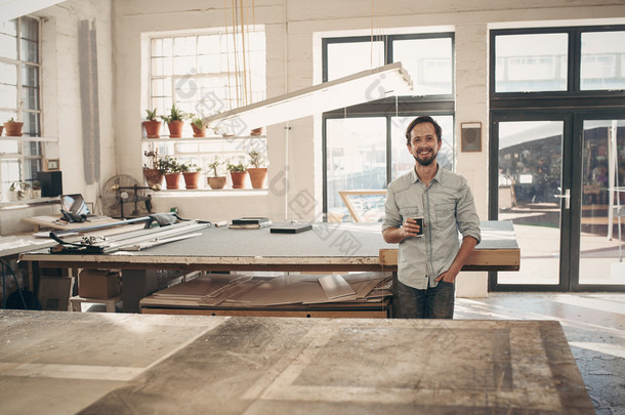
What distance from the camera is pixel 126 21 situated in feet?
21.5

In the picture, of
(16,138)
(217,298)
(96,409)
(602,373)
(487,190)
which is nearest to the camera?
(96,409)

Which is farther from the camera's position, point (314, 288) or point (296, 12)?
point (296, 12)

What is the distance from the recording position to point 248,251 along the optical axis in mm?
3178

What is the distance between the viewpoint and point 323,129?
6.66m

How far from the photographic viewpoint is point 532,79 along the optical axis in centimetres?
632

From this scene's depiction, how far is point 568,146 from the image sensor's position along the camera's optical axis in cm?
633

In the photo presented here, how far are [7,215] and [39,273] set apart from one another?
0.84 metres

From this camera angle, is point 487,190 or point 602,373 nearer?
point 602,373

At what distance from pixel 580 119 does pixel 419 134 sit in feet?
14.2

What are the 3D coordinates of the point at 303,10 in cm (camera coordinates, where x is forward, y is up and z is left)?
(623, 227, 10)

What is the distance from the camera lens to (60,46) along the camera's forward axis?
568 centimetres

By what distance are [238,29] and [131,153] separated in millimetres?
1999

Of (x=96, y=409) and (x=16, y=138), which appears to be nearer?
(x=96, y=409)

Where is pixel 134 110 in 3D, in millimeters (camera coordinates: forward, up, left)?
(6586, 1189, 2172)

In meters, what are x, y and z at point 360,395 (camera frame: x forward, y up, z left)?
(1.30, -0.45, -0.11)

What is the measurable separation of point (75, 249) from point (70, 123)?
3109 millimetres

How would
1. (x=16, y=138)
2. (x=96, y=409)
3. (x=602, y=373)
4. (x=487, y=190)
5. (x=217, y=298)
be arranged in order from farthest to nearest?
(x=487, y=190) → (x=16, y=138) → (x=602, y=373) → (x=217, y=298) → (x=96, y=409)

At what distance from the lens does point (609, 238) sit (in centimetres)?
636

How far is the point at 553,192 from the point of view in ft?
21.1

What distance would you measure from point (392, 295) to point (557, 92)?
4298mm

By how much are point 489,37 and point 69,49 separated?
472cm

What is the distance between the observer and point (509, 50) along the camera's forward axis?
631cm
